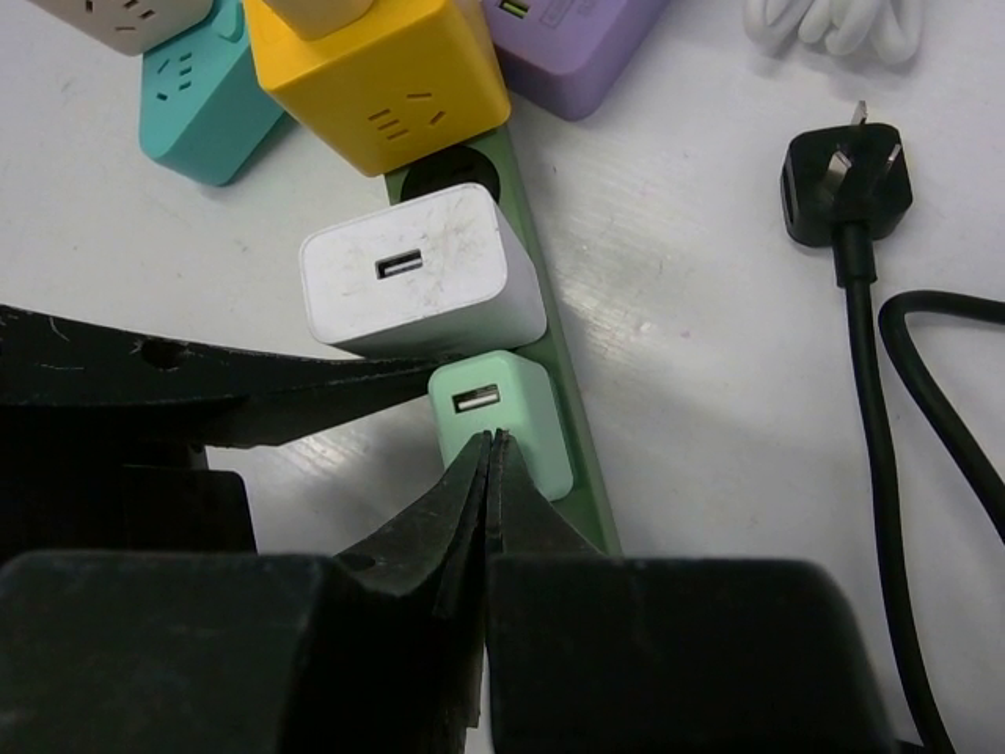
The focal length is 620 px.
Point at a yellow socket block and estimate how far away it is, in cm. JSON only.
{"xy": [393, 71], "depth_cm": 17.4}
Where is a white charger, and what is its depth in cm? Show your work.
Location: (416, 275)
Edge pixels: (396, 205), (437, 352)
Apparent size = √((437 - 396)² + (352 - 205)²) = 153 px
True size ≈ 4.1 cm
Distance from the camera = focal length × true size / apparent size = 620 × 4.1 / 153 = 16.6 cm
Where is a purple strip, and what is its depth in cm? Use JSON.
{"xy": [573, 40], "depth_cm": 21.2}
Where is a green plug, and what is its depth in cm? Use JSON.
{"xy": [531, 437], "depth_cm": 15.3}
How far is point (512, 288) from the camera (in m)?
0.154
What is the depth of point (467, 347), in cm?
18.1
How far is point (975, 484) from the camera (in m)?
0.164
